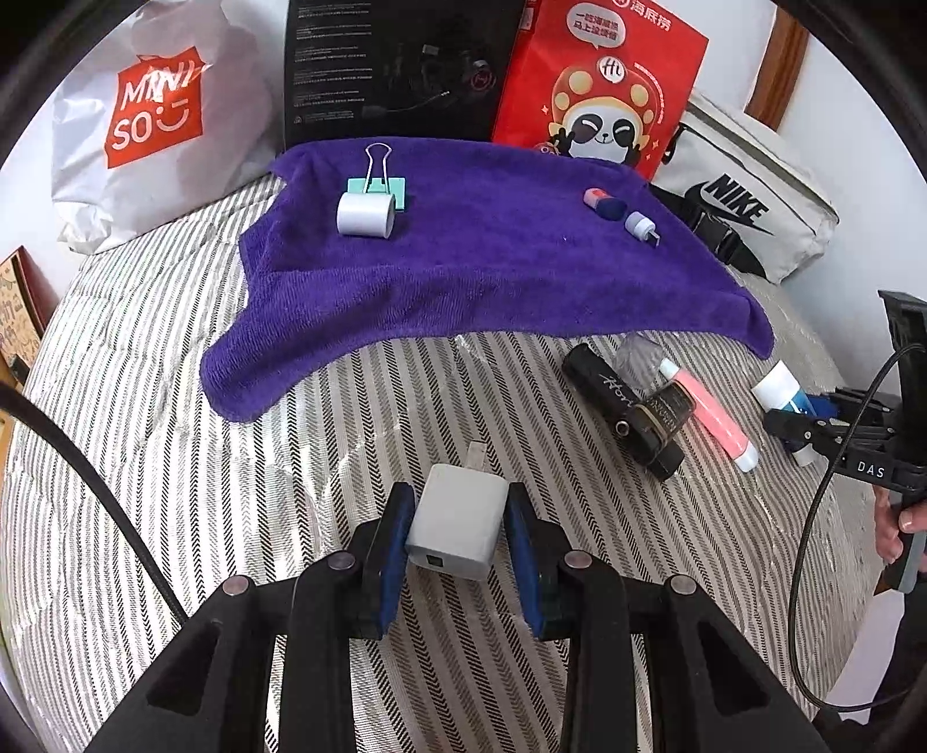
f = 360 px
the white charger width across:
25 millimeters.
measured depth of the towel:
220 millimeters.
